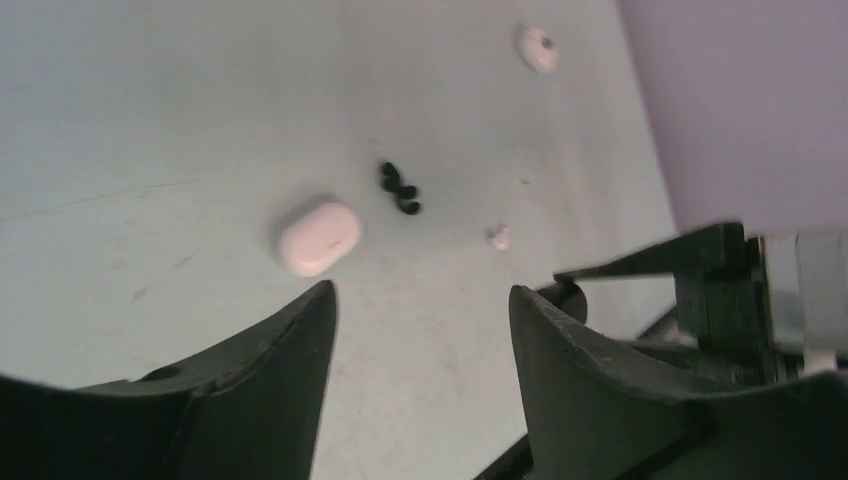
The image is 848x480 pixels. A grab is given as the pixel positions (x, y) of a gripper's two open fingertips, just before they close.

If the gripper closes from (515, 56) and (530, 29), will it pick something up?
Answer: Yes

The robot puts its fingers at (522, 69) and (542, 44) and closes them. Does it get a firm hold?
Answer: Yes

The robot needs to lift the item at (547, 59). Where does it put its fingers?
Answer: [[516, 64], [530, 25]]

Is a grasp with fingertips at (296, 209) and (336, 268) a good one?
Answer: Yes

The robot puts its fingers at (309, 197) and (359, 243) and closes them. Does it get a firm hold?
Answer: Yes

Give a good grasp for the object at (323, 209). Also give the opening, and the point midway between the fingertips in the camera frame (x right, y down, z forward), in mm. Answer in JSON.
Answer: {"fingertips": [[292, 205], [337, 273]], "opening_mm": 62, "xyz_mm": [-85, -1, 326]}

